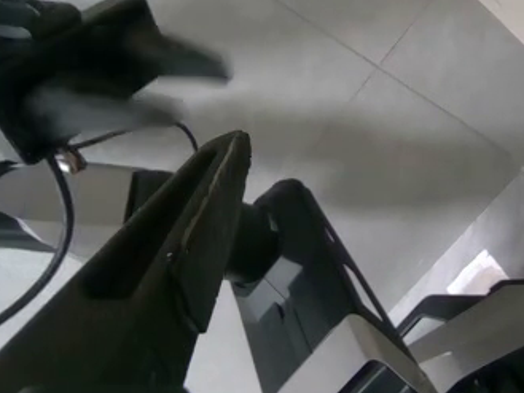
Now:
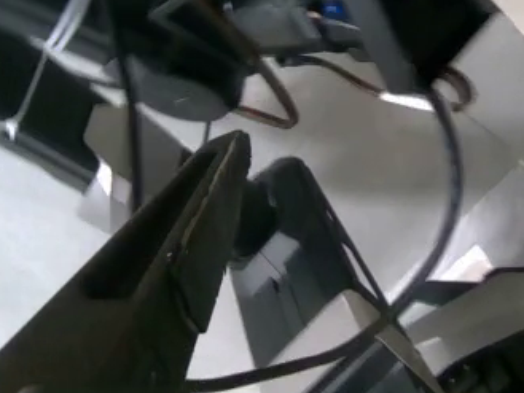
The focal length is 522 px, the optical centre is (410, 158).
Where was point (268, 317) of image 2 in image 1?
[274, 344]
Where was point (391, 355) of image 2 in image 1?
[397, 379]
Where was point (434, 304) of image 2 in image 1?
[440, 319]
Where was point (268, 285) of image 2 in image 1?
[273, 311]
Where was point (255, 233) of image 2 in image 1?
[258, 259]
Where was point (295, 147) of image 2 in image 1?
[292, 169]
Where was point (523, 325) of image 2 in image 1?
out of view
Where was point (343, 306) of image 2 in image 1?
[347, 330]
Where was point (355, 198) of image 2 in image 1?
[356, 216]
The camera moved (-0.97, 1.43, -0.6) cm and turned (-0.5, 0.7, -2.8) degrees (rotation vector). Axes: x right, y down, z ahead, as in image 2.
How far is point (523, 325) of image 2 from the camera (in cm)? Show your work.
Same point in image 1: out of view, so can't triangulate
Estimated depth ≈ 59.5 cm
